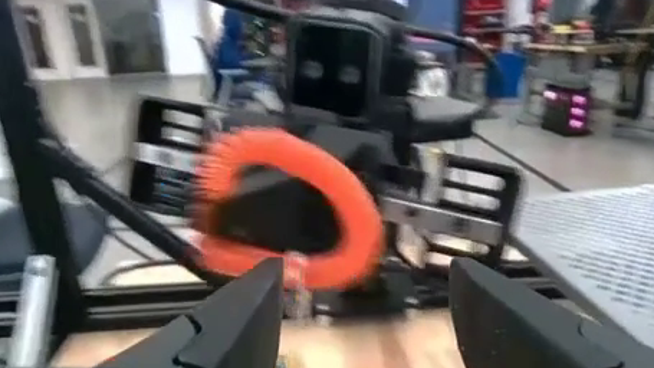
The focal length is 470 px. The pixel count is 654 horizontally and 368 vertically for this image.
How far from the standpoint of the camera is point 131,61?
15.938ft

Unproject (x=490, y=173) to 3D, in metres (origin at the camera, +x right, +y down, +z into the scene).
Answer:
(0.071, -0.005, 0.201)

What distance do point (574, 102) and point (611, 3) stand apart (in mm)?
948

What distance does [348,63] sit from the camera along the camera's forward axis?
21.4 cm

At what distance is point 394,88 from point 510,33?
5471mm

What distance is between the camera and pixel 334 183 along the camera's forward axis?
0.131 m

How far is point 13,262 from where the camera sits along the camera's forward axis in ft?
4.570

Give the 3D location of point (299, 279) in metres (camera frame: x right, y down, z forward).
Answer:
(-0.008, 0.029, 0.140)

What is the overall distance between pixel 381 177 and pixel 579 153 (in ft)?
14.037

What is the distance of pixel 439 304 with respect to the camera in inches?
22.92

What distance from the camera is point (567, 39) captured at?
4.904 meters

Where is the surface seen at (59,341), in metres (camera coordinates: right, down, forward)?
(-0.319, 0.188, 0.544)

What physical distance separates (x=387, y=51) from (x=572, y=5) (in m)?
5.570

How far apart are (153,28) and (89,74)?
33.45 inches

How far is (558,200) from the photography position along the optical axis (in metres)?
0.493

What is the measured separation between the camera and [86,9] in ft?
15.319

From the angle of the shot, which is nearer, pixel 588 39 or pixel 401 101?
pixel 401 101

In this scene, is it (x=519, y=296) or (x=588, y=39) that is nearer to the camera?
(x=519, y=296)

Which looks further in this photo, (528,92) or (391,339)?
(528,92)

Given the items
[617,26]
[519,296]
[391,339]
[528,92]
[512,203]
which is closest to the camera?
[519,296]

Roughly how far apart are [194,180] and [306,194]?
106 millimetres

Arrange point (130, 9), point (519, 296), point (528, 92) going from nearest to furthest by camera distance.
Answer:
point (519, 296)
point (130, 9)
point (528, 92)

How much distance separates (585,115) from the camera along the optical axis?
173.87 inches
